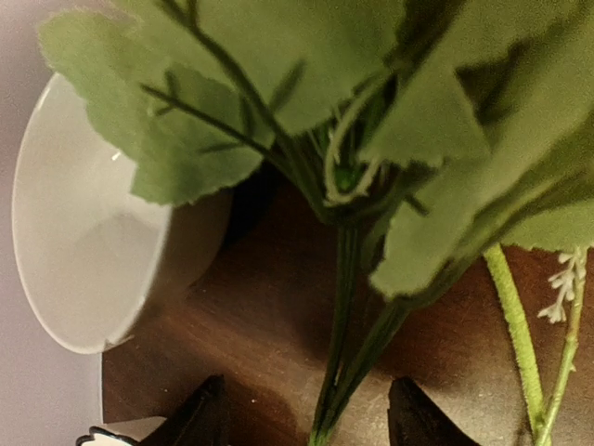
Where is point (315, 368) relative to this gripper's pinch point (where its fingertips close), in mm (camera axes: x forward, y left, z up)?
(29, -3, -4)

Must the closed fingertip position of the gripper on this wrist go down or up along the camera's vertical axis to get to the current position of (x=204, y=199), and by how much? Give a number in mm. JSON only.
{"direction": "up", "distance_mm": 62}

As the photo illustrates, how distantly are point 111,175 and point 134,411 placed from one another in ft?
0.49

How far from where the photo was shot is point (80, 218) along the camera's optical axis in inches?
5.14

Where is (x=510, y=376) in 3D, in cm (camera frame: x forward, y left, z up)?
(9.6, -8.2, -5.7)

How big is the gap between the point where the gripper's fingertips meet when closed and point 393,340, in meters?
0.04

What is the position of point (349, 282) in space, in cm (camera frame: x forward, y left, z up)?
(11.8, -1.7, -1.9)

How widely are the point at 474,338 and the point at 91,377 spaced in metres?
0.27

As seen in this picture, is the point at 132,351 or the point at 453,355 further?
the point at 132,351

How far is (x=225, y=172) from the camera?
0.228 feet

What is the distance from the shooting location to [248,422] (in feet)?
0.43

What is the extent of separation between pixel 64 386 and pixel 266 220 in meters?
0.23

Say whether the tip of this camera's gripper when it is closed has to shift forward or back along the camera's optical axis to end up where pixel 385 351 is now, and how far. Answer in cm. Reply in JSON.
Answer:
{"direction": "forward", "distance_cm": 2.0}

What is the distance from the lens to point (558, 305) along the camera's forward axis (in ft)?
0.30

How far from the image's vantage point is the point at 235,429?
0.14 metres

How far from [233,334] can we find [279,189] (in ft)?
0.22

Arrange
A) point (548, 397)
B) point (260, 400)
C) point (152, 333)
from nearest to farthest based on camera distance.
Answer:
point (548, 397)
point (260, 400)
point (152, 333)

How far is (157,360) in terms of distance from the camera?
0.496ft

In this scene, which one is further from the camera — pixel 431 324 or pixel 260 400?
pixel 260 400

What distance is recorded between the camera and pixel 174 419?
0.06m

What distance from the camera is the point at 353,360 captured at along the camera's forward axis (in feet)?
0.38

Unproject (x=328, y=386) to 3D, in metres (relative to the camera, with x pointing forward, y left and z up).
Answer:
(0.120, -0.010, -0.064)

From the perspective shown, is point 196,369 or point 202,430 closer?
point 202,430

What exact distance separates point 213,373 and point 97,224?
0.10 metres

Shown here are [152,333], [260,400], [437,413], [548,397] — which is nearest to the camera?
[437,413]

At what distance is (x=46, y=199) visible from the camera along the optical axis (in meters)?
0.12
